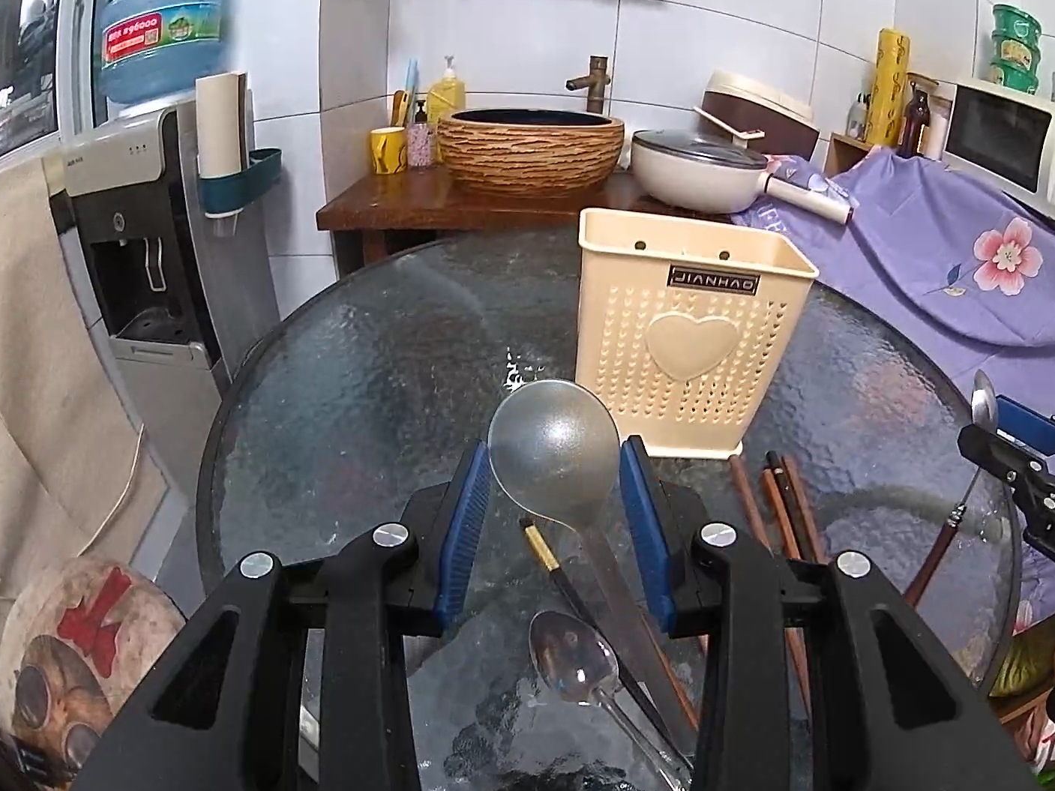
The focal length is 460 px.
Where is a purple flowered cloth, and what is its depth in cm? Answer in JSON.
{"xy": [939, 254], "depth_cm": 69.4}
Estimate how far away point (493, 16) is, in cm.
96.6
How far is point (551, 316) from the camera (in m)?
0.486
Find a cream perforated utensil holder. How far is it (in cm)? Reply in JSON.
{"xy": [689, 308], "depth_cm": 25.4}
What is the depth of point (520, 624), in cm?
21.0
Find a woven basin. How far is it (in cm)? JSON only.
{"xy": [510, 152], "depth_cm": 75.8}
